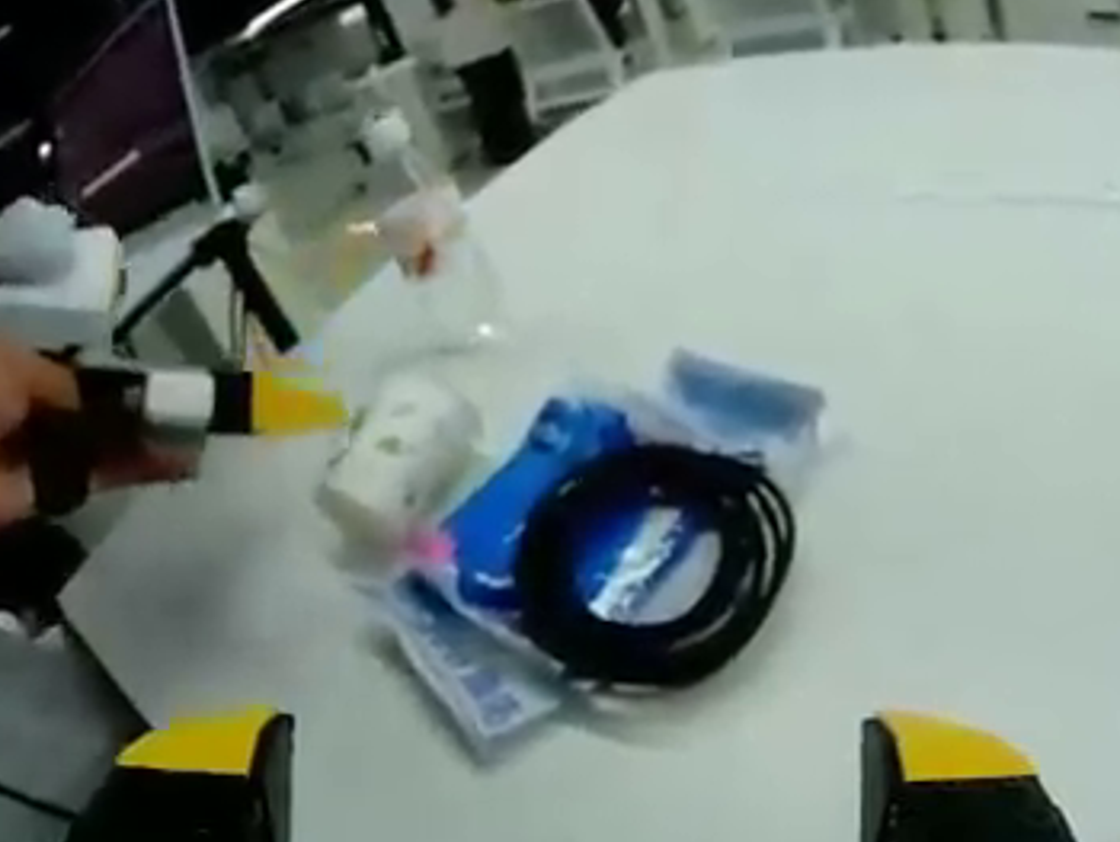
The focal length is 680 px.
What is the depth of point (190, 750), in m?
0.09
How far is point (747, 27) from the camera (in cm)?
228.1
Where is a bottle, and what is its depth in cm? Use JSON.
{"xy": [424, 225], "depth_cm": 44.7}
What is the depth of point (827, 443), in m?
0.31
